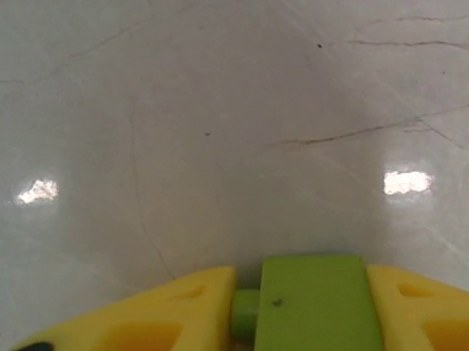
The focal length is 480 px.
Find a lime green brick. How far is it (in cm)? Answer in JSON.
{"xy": [318, 341], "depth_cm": 7.0}
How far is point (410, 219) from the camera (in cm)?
9.7
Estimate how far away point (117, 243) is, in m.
0.09
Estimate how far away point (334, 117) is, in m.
0.09
